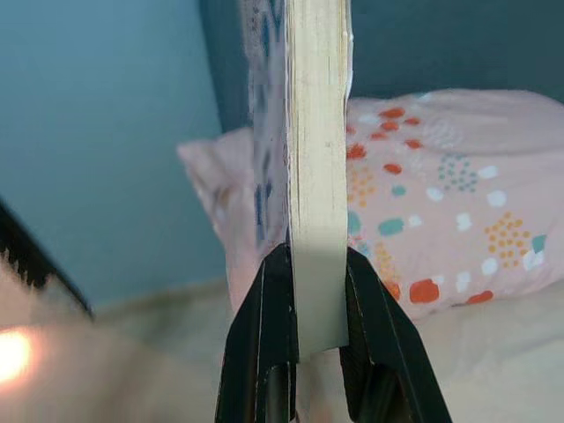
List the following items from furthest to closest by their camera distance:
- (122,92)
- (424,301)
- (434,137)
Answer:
(122,92) > (434,137) > (424,301)

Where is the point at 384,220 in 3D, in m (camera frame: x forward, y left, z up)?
(0.380, -0.107, -0.014)

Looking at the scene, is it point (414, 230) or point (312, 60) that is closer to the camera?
point (312, 60)

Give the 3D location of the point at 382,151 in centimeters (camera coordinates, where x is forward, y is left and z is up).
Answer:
(43.6, -11.9, 6.8)

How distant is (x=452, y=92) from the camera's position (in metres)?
0.56

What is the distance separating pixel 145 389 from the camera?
32.40 inches

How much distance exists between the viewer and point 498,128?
47.5 cm

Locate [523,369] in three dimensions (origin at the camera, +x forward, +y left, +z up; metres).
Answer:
(0.377, -0.252, -0.171)

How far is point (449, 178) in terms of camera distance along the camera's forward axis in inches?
16.04

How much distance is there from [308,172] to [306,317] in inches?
1.29

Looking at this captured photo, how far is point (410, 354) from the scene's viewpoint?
70 mm

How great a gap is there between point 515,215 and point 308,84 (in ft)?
1.32

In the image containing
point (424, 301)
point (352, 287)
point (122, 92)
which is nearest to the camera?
point (352, 287)

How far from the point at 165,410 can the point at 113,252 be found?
37.0 centimetres

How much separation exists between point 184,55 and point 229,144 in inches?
6.61

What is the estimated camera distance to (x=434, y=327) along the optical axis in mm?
418

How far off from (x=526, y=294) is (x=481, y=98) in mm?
290

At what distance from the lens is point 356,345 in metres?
0.07

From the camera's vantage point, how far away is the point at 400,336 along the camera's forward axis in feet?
0.24

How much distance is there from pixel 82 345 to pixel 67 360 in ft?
0.15

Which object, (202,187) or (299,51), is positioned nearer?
(299,51)

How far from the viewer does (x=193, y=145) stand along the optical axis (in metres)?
0.56
